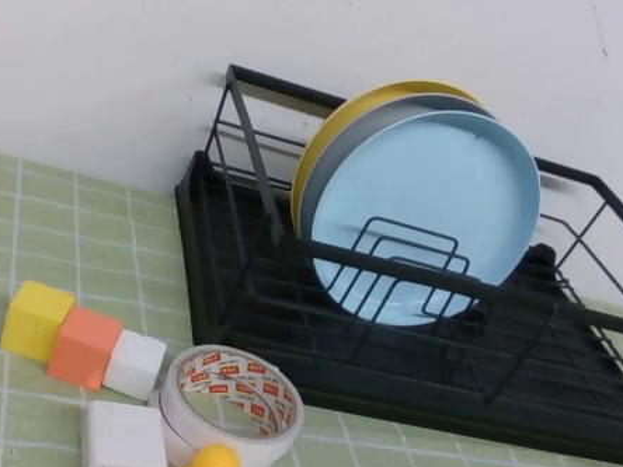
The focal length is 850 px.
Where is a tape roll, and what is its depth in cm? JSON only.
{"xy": [225, 372], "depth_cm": 58.8}
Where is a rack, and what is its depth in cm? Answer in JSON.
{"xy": [583, 403], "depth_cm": 75.7}
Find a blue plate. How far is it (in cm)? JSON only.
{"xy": [446, 174], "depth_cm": 68.3}
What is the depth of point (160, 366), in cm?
56.3
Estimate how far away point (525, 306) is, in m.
0.606
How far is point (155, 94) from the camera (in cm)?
75.7
